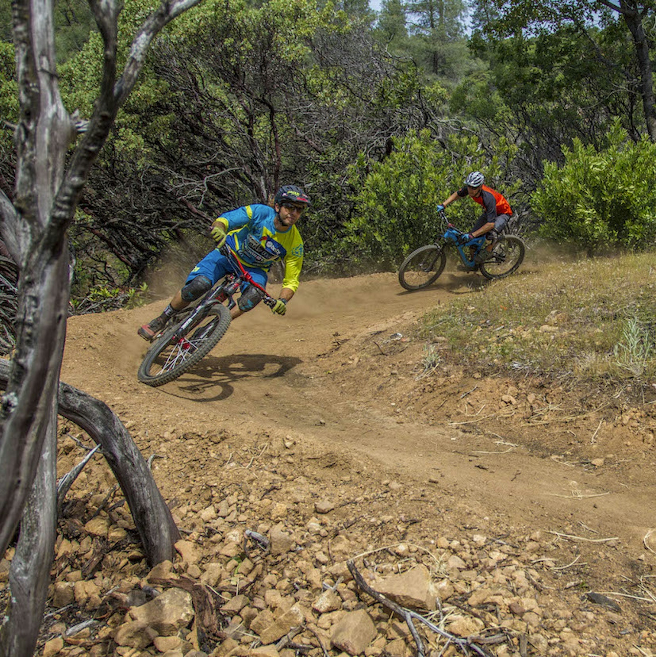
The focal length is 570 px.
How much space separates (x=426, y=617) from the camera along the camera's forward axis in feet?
8.54

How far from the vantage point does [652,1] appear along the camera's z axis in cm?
1673

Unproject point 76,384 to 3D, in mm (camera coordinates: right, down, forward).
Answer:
(-2516, 562, 5699)

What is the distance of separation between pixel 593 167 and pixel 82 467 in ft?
39.6

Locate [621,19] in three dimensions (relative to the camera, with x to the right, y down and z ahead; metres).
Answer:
(9.42, -9.93, 18.28)

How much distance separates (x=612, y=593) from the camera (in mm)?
2746

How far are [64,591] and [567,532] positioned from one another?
2821 mm

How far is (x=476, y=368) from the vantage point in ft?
20.5

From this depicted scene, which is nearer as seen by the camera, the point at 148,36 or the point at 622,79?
the point at 148,36

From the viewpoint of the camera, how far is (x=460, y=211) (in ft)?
42.6

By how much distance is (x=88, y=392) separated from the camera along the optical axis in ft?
18.2

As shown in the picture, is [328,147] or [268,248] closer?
[268,248]

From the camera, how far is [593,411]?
16.9 feet

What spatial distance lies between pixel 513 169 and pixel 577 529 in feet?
56.8

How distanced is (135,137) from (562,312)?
10694 mm

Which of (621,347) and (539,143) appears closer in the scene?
(621,347)

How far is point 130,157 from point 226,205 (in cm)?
298

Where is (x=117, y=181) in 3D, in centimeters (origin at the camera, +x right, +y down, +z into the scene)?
(-557, -388, 1505)

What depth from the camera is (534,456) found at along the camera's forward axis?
15.9 feet

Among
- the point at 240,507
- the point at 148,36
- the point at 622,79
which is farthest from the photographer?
the point at 622,79

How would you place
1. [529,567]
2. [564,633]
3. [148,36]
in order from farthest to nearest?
[529,567], [564,633], [148,36]

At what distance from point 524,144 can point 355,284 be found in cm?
1164

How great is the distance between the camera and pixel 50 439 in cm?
221
